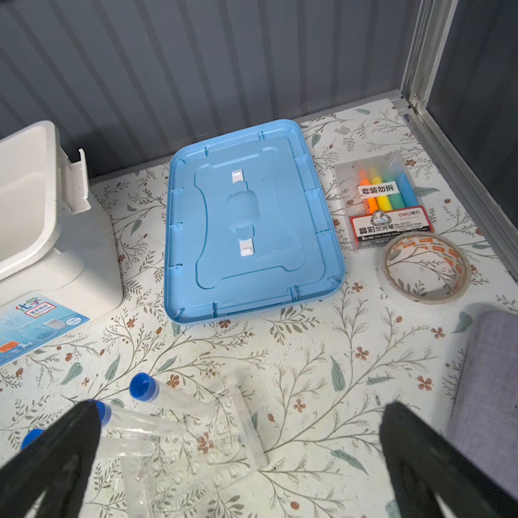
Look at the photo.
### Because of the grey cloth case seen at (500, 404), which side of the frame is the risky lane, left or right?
right

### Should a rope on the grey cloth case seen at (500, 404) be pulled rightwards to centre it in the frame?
no

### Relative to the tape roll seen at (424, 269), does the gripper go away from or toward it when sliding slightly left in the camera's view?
away from

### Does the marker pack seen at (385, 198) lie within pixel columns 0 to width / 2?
no

